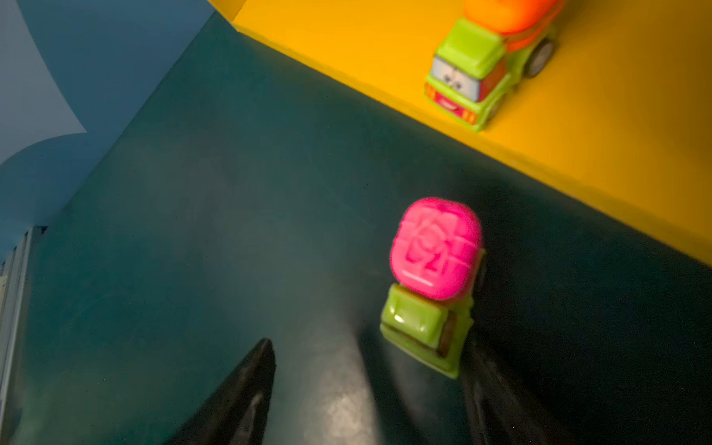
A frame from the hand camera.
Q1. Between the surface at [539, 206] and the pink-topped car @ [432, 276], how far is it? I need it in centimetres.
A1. 5.6 cm

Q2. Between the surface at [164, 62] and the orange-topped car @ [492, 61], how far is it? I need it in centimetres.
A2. 39.2 cm

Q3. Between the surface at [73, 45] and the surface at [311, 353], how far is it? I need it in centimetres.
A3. 40.2 cm

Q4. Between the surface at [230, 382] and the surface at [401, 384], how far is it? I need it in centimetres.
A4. 6.2 cm

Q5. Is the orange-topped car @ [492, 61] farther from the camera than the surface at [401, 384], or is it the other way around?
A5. the surface at [401, 384]

